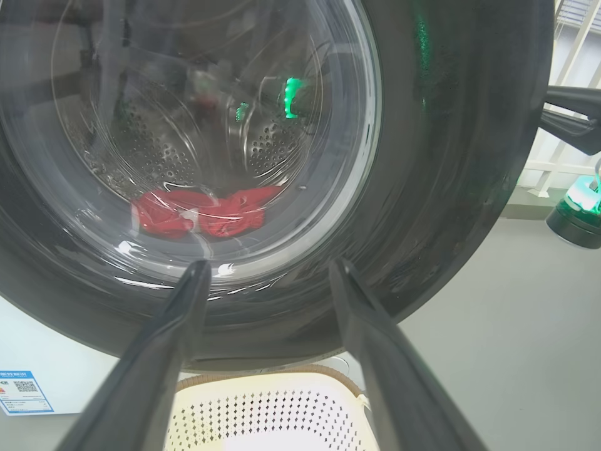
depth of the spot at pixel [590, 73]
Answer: It's 138.0 centimeters away.
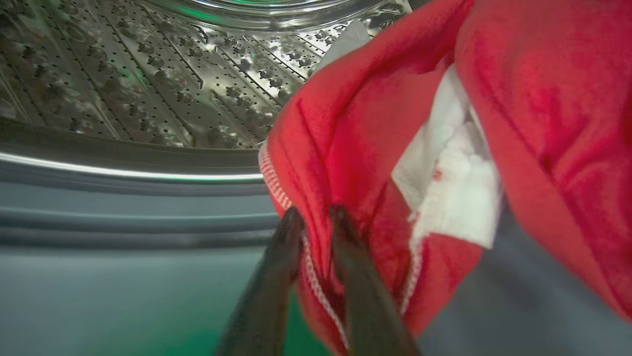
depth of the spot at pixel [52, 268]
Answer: It's 9.3 centimeters away.
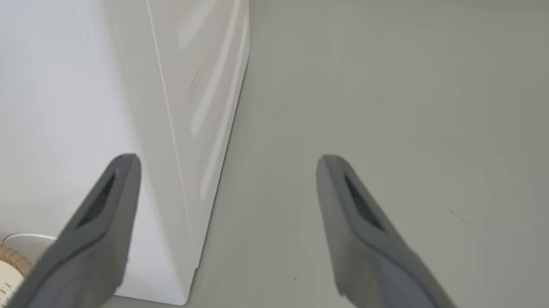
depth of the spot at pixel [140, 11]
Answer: It's 22.7 centimeters away.
